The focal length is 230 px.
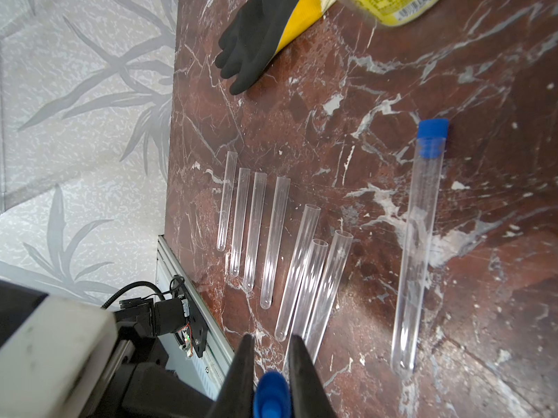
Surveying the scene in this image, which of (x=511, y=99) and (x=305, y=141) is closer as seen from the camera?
(x=511, y=99)

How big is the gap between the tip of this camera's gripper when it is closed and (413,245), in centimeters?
12.0

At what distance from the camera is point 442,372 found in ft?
0.502

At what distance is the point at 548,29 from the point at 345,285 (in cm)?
18.1

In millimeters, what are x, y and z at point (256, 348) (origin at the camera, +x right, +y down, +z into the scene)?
(-30, 173, 310)

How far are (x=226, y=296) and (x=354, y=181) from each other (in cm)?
28.1

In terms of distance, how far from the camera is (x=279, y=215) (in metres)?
0.270

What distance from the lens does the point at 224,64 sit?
328mm

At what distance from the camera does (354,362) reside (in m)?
0.200

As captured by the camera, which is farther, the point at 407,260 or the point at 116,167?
the point at 116,167

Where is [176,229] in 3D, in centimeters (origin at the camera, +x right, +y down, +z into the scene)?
(-26.1, 4.9, 58.6)

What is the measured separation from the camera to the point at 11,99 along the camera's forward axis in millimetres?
477

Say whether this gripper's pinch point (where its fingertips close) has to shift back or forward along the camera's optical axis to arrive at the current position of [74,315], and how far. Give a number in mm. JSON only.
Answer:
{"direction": "back", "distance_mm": 25}

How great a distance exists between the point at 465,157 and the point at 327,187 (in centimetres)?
10.1

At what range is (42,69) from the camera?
19.45 inches

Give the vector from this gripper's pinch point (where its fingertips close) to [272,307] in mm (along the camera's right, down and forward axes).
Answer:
(-5, 60, 191)

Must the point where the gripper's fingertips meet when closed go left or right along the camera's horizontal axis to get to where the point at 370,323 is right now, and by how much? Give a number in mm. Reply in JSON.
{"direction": "right", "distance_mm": 75}

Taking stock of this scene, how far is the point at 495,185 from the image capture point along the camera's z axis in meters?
0.133

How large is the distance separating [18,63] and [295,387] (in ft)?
2.490

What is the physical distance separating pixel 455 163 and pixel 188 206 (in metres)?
0.479

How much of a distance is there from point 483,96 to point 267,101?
0.687 feet

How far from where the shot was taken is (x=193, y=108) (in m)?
0.487

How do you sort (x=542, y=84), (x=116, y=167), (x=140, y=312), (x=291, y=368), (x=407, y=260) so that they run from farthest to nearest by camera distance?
(x=116, y=167) → (x=140, y=312) → (x=407, y=260) → (x=542, y=84) → (x=291, y=368)

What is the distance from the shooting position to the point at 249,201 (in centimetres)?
32.2

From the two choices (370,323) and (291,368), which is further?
(370,323)

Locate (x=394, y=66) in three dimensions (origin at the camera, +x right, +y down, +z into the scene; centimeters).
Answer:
(8.3, -9.6, 17.3)

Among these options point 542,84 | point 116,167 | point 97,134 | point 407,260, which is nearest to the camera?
point 542,84
